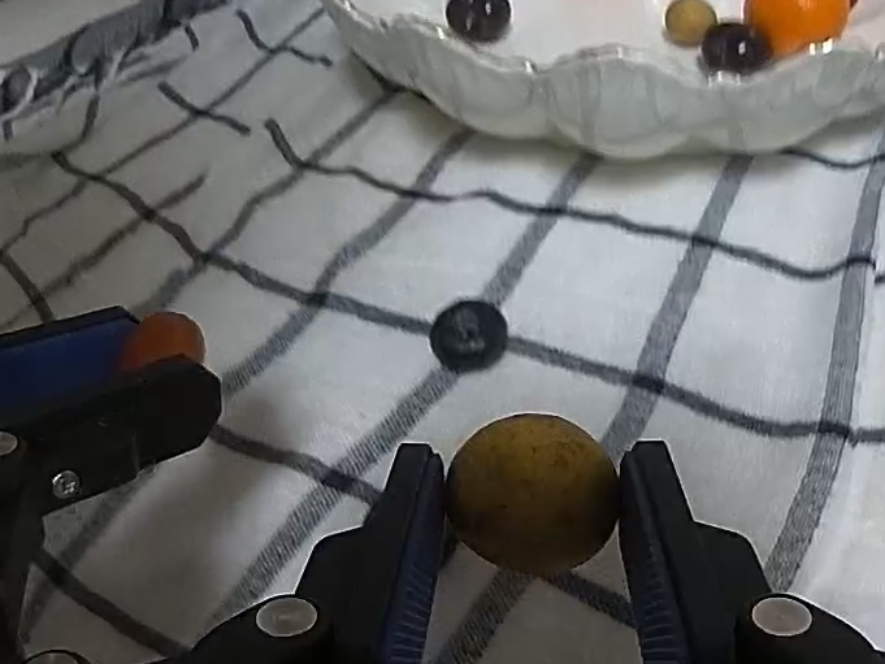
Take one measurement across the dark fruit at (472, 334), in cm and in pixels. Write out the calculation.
Real span ≈ 2.3 cm
Edge pixels: (429, 342), (507, 329)
Apparent span = sqrt((507 - 429)^2 + (342 - 329)^2) = 79 px
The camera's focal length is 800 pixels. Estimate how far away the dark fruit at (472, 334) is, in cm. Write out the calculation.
Depth = focal length * real span / apparent span = 800 * 2.3 / 79 = 23.3 cm
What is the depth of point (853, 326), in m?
0.215
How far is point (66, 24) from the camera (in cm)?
48.0
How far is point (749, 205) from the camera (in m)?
0.270
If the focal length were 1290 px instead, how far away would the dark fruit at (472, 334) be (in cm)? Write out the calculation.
Depth = focal length * real span / apparent span = 1290 * 2.3 / 79 = 37.6 cm
